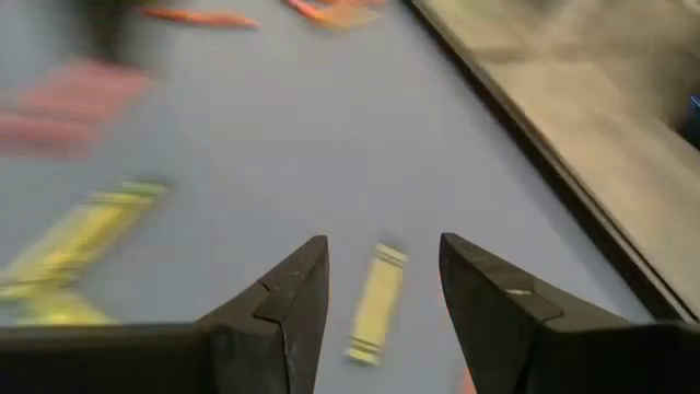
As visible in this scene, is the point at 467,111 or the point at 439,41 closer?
the point at 467,111

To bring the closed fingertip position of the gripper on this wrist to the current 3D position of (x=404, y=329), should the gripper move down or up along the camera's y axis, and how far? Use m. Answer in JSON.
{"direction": "down", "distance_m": 0.066}

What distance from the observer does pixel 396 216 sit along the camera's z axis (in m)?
0.28

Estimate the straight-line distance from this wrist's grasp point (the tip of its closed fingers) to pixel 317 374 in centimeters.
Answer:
12.6

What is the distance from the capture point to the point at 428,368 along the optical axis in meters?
0.21

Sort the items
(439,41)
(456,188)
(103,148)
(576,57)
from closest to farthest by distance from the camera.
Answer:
(103,148), (456,188), (439,41), (576,57)

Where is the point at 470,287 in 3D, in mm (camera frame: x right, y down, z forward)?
(28, 21, 83)

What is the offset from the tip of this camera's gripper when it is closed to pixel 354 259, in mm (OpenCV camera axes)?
(-7, 26, 138)

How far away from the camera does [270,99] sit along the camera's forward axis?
0.33 metres

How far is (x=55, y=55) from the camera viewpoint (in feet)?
0.99

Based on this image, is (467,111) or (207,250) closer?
(207,250)

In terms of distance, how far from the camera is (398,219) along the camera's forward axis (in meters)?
0.27

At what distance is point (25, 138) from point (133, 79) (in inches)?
3.63

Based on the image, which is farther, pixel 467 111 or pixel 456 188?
pixel 467 111

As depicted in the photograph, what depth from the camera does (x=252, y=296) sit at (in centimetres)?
6.9

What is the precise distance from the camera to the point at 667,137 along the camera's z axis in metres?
2.13

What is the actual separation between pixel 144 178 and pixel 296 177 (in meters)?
0.11

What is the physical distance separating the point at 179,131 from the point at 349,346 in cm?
20.5

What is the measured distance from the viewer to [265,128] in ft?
0.99

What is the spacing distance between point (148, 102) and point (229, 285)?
0.18m

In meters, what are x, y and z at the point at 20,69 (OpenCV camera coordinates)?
(-0.266, -0.101, 0.286)

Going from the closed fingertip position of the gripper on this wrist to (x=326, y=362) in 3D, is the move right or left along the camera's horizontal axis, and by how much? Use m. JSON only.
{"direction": "left", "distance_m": 0.024}

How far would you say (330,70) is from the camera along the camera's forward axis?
0.37m

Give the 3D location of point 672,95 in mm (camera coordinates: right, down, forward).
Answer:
(2238, -689, 2460)

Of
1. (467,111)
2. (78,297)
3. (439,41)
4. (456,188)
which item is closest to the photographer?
(78,297)

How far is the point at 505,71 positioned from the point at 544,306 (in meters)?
2.47
